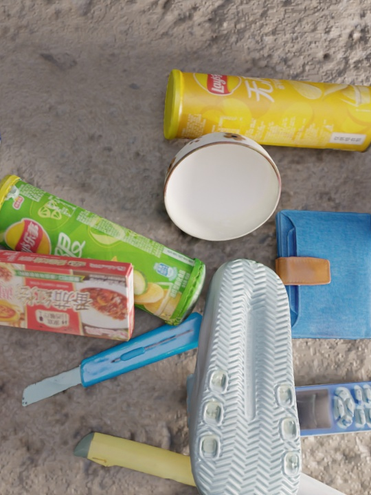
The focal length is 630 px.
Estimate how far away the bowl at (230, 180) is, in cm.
63.6
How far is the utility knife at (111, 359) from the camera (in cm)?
63.3
